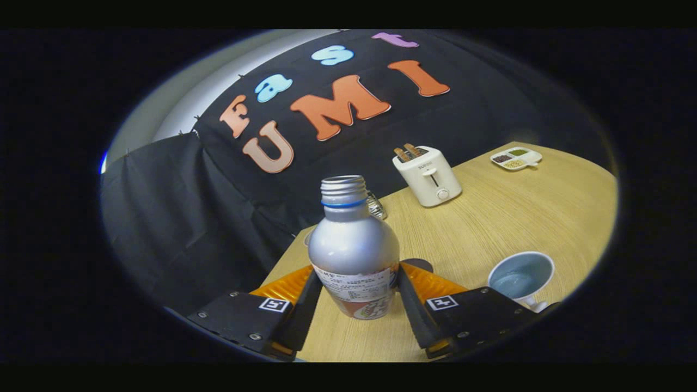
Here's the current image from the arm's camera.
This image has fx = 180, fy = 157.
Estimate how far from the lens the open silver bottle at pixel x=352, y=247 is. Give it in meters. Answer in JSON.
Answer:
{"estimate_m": 0.103}
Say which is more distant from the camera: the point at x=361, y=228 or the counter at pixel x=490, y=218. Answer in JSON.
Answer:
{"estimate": "counter at pixel x=490, y=218"}
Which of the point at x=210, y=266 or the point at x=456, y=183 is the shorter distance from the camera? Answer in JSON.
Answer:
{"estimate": "point at x=456, y=183"}
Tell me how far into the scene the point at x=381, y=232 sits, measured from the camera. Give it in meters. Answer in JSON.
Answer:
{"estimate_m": 0.112}
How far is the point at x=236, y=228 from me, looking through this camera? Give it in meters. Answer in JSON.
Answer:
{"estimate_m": 1.004}
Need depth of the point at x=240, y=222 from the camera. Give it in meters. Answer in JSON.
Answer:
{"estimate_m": 1.006}
